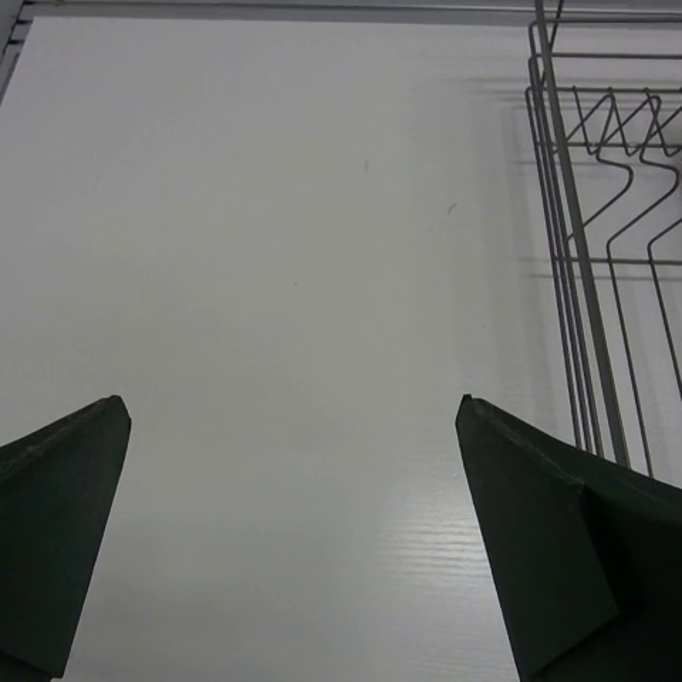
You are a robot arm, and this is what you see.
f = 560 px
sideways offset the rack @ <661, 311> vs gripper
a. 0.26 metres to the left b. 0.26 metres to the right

b. 0.26 metres to the right

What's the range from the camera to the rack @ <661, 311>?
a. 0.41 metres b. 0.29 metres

a. 0.41 metres

